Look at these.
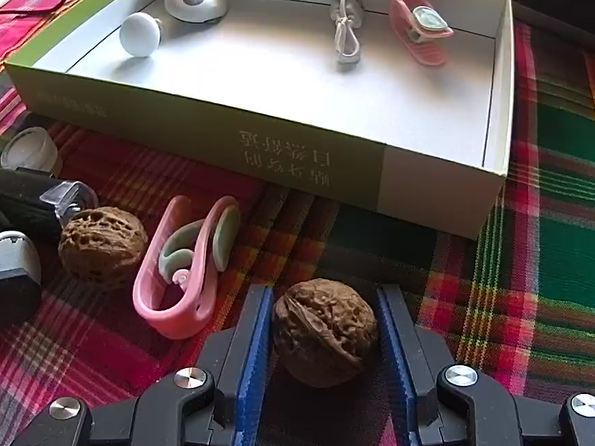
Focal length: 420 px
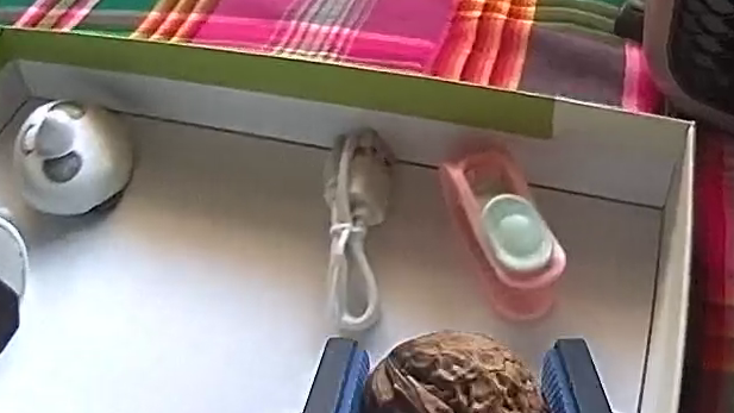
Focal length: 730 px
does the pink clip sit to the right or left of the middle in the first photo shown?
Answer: Left.
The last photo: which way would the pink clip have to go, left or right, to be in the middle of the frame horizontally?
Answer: Left.
